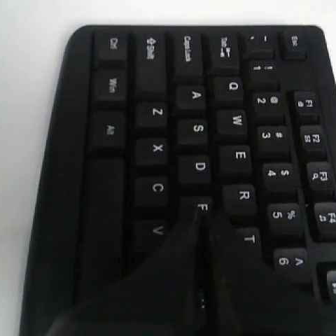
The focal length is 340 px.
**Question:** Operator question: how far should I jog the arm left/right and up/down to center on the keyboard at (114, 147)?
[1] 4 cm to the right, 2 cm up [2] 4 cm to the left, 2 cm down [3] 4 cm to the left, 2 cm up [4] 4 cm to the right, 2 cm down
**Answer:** 3

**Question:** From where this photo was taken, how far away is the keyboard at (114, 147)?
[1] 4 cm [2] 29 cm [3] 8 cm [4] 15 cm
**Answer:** 4

